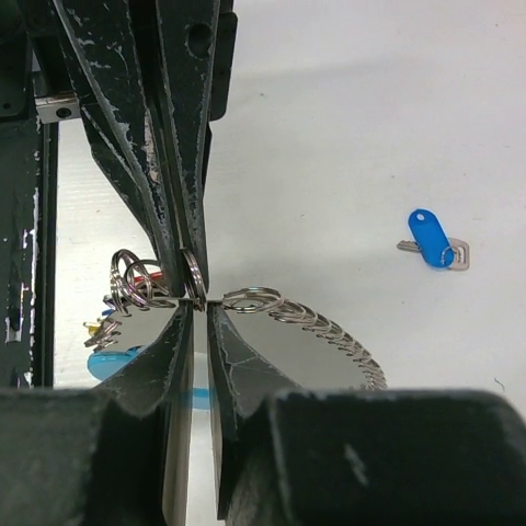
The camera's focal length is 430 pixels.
Question: If the robot turns its camera a little to the right, does the blue tag @ [436, 249] move toward the middle of the view?
A) no
B) yes
Answer: B) yes

Question: Which half of the photo should I crop off to keep the blue tag @ [436, 249], left or right?
A) right
B) left
Answer: B) left

